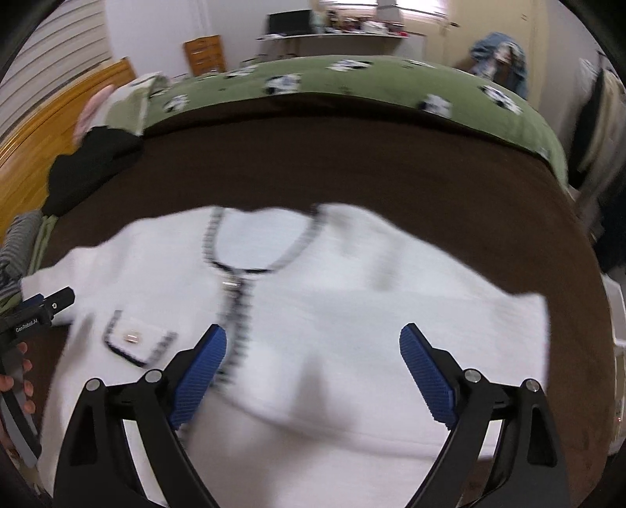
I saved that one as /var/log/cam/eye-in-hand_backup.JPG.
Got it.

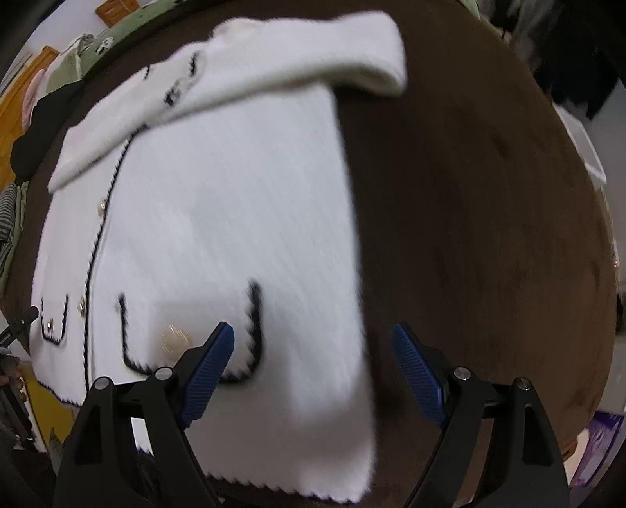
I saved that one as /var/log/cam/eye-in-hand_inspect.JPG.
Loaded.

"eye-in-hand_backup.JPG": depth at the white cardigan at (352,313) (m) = 0.214
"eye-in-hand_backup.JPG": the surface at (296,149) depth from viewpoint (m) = 0.432
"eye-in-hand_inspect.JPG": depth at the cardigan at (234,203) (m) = 0.153
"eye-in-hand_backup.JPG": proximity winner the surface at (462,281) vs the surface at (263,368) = surface at (263,368)
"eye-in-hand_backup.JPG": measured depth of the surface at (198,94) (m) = 0.560
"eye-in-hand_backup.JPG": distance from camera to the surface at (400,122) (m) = 0.481
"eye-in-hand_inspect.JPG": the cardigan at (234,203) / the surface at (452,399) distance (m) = 0.161
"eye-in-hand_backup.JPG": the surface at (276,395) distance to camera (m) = 0.170
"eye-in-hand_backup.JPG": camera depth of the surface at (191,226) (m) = 0.306
